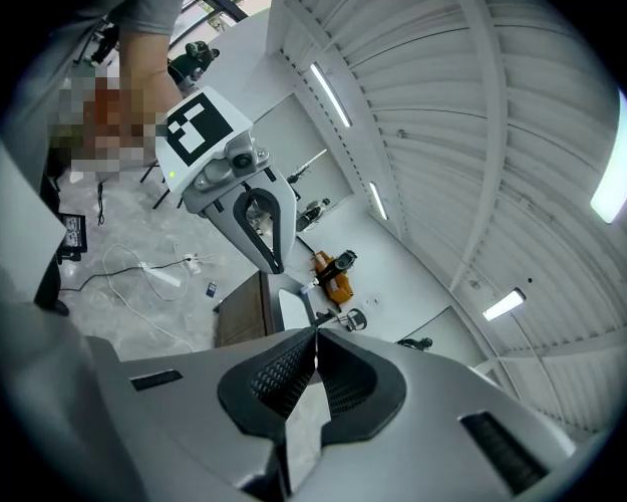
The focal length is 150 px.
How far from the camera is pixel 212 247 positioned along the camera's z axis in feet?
5.28

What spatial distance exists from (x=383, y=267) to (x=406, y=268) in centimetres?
59.8

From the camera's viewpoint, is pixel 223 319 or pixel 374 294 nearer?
pixel 223 319

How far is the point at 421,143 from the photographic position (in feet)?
4.59

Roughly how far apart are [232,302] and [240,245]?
1114 mm

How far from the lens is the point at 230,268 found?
1.67 metres

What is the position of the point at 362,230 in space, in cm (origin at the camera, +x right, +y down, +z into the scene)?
(156.7, -65.9, 468.9)

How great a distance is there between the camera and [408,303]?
122.07 inches

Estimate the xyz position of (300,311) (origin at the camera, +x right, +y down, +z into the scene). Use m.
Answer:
(-0.092, 0.422, 1.012)

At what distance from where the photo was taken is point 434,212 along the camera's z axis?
2041 millimetres

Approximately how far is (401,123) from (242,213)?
2.40m

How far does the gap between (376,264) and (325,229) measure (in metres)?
2.03

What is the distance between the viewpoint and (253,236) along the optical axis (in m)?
0.15

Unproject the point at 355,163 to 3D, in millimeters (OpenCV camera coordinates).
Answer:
(1142, -2408, 3743)

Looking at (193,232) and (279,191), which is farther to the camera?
(193,232)

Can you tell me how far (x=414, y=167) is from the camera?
1834mm

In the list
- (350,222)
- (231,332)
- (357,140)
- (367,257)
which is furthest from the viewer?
(350,222)

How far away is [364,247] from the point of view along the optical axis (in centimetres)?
438.7

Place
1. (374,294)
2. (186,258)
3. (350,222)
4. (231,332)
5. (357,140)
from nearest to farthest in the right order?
(231,332) < (186,258) < (357,140) < (374,294) < (350,222)

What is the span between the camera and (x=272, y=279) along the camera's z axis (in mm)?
962

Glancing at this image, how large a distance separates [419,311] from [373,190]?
2.88 metres

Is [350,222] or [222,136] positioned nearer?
[222,136]

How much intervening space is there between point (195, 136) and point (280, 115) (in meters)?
4.41
